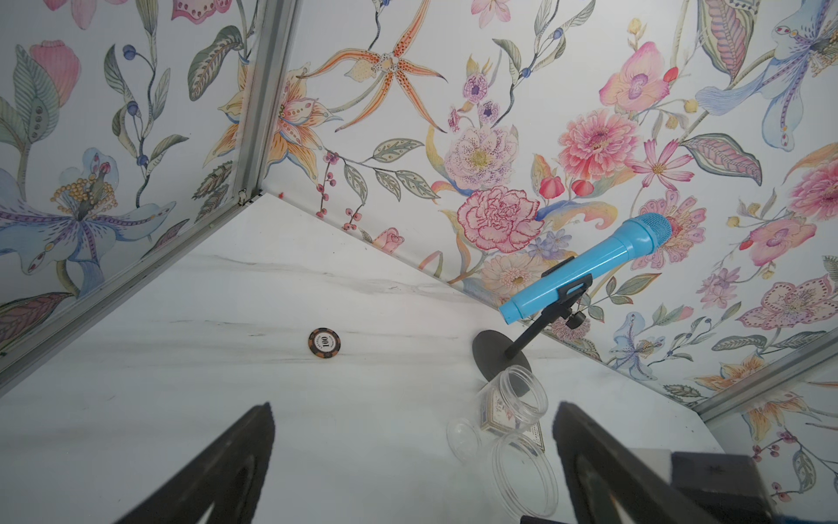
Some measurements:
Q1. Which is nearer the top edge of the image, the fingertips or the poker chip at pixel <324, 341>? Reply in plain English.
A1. The poker chip at pixel <324, 341> is nearer the top of the image than the fingertips.

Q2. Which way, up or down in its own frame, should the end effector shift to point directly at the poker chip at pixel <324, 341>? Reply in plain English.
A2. In the gripper's own frame, the vertical direction toward the poker chip at pixel <324, 341> is down.

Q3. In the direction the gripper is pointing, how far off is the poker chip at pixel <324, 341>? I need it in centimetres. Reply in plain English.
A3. The remaining forward travel before the fingers are even with the poker chip at pixel <324, 341> is 22.1 centimetres.

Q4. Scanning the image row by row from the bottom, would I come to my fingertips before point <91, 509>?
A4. No.

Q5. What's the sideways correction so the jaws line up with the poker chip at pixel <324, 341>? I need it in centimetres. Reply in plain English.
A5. Measured sideways from the fingers, the position of the poker chip at pixel <324, 341> is 11.3 centimetres to the left.

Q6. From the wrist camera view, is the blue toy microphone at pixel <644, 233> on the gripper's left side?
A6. No.

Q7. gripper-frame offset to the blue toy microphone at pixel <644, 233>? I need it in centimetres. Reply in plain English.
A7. The fingertips will meet the blue toy microphone at pixel <644, 233> after a gripper-frame move of 28.4 centimetres to the right, 5.3 centimetres down and 27.3 centimetres forward.

